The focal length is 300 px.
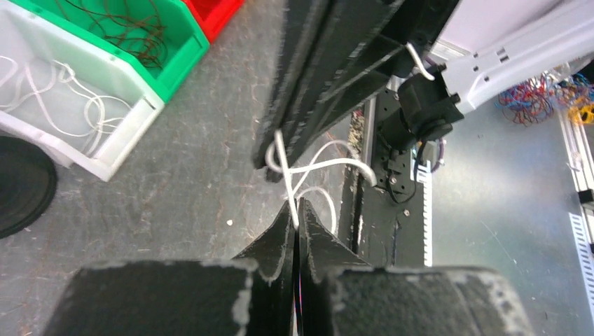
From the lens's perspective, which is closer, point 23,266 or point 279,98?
point 279,98

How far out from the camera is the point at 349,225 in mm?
450

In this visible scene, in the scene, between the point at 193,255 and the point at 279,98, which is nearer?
the point at 279,98

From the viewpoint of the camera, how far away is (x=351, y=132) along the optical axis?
1.676 feet

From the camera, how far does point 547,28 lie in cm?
32.1

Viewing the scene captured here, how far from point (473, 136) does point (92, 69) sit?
643 millimetres

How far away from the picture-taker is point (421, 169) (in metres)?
0.527

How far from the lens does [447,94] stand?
382 millimetres

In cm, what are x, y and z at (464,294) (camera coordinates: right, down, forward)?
(1.7, 1.3, 3.2)

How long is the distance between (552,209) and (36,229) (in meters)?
0.833

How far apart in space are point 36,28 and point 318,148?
0.368 metres

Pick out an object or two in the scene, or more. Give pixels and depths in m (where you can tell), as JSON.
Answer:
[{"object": "white bin", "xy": [71, 119], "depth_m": 0.366}, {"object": "white strand", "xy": [329, 163]}, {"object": "green bin", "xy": [140, 36], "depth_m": 0.436}]

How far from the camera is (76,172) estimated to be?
0.351 meters

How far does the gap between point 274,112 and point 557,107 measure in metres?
0.907

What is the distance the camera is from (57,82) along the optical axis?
0.375 meters

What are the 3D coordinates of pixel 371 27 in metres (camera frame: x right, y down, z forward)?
(0.022, -0.044, 0.094)

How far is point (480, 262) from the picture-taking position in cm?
49.2
